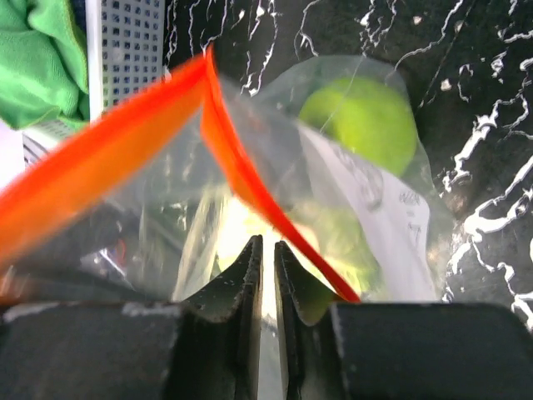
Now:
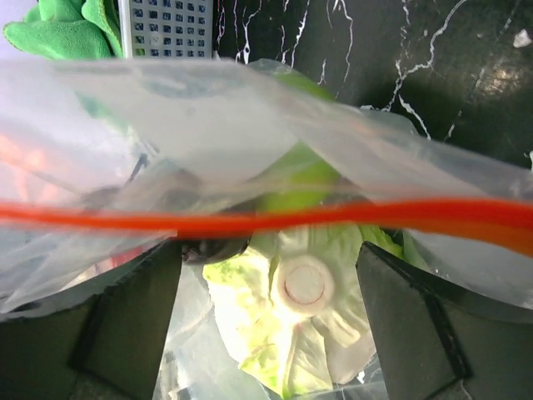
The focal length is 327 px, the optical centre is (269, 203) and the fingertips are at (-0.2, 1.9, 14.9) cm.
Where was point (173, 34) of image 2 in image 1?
[132, 50]
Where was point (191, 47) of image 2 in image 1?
[146, 62]
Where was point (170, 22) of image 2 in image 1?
[129, 39]
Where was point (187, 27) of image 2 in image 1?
[143, 44]
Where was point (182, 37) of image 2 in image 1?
[139, 53]
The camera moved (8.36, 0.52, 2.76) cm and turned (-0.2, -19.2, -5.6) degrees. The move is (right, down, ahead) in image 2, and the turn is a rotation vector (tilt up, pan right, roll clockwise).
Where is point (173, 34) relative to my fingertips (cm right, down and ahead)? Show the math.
In image 1: (132, 50)
Lens distortion: small
With the camera's turn undone = (132, 50) rotated by (0.2, 19.2, 5.6) degrees = (263, 53)
Parallax in x = 263 - 173 = 90 px
Pixels from centre = 263 - 269 = -6 px
Depth = (focal length × move right - pixels from centre × move ahead) / parallax = (327 × 8.36 - (-6) × 2.76) / 90 = (2733.72 - (-16.56)) / 90 = 2750.28 / 90 = 30.6 cm
Right of the camera ≈ -9.1 cm
Down from the camera ≈ -16.0 cm
From the fingertips = (right, down, depth) - fingertips = (-9.1, -16.0, 30.6) - (-0.2, 1.9, 14.9) = (-8.9, -17.9, 15.7) cm
Between the fingers? no
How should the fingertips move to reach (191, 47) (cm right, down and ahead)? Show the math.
In image 1: (146, 62)
Lens distortion: small
With the camera's turn undone = (146, 62) rotated by (0.2, 19.2, 5.6) degrees = (274, 63)
Parallax in x = 274 - 191 = 83 px
Pixels from centre = 274 - 269 = 5 px
Depth = (focal length × move right - pixels from centre × move ahead) / parallax = (327 × 8.36 - 5 × 2.76) / 83 = (2733.72 - 13.8) / 83 = 2719.92 / 83 = 32.8 cm
Right of the camera ≈ -7.9 cm
Down from the camera ≈ -15.8 cm
From the fingertips = (right, down, depth) - fingertips = (-7.9, -15.8, 32.8) - (-0.2, 1.9, 14.9) = (-7.7, -17.7, 17.9) cm
Between the fingers? no
